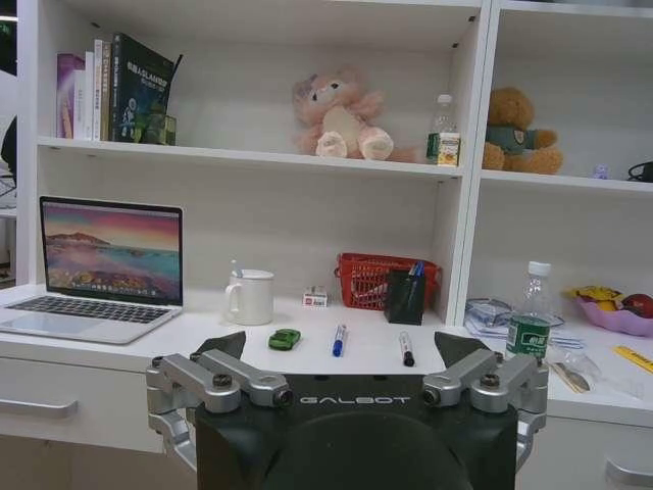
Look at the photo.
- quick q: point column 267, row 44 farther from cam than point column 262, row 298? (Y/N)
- Y
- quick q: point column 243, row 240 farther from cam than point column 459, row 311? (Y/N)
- Y
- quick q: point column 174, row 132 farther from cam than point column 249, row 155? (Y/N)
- Y
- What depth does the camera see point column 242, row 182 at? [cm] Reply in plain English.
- About 111.9 centimeters.
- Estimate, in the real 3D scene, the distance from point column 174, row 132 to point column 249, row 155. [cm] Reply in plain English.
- They're about 28.9 centimeters apart.
